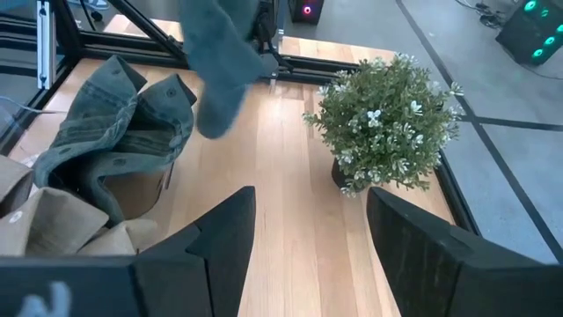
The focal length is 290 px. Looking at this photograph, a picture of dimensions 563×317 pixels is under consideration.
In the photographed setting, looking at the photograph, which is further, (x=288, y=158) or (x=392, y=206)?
(x=288, y=158)

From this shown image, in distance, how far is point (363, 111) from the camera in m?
0.34

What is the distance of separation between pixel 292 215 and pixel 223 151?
0.16 metres

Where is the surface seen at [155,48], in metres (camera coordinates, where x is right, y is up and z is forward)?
(-0.268, 0.240, 0.622)

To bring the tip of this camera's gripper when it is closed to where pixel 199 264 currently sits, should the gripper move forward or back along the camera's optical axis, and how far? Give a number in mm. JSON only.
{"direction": "back", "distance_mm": 50}

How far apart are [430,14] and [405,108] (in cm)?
364.8

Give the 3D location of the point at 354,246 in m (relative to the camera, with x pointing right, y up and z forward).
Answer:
(0.112, -0.129, 0.422)

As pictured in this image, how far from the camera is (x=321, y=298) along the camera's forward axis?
370mm

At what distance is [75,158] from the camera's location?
0.25 m

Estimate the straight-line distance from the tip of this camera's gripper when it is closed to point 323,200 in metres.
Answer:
0.36

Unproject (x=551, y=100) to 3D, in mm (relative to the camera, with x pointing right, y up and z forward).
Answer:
(2302, 492, 2407)

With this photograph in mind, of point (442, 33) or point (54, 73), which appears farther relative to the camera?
point (442, 33)

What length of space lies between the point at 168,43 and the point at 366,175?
470 millimetres

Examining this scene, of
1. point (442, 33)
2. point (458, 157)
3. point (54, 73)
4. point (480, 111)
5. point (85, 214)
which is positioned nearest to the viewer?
point (85, 214)

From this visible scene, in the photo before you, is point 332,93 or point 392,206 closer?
point 392,206

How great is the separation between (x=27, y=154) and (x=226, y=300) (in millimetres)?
519

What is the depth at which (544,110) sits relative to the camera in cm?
229.6

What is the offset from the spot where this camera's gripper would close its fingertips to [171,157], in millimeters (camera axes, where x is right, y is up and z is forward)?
(-122, 21, 192)

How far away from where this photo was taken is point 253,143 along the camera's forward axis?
0.52 metres

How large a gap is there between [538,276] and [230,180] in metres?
0.44

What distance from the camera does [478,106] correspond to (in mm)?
2221

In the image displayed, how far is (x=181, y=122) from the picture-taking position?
0.33 meters

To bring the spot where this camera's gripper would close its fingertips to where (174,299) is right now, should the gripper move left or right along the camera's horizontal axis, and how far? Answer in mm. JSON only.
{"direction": "left", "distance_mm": 29}

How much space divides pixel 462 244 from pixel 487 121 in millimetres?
2549

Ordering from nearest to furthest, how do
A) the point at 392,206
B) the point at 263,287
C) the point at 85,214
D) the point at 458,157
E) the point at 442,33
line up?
the point at 392,206 < the point at 85,214 < the point at 263,287 < the point at 458,157 < the point at 442,33

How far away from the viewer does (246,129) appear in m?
0.54

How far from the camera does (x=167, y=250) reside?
63 millimetres
